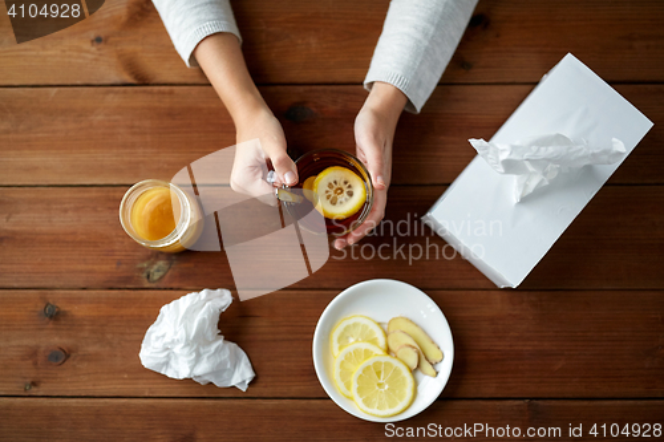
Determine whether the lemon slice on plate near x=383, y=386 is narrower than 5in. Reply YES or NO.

YES

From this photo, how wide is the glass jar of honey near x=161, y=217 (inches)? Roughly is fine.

Something like 3in.

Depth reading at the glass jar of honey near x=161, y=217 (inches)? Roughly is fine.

It's about 23in away.

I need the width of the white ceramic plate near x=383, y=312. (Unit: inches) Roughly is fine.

Just about 6in.

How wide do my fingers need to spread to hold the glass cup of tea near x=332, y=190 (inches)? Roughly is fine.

About 3in across.

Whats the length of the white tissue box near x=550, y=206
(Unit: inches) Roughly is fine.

It comes to about 9in.

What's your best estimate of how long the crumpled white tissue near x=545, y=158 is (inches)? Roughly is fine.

It measures roughly 6in.

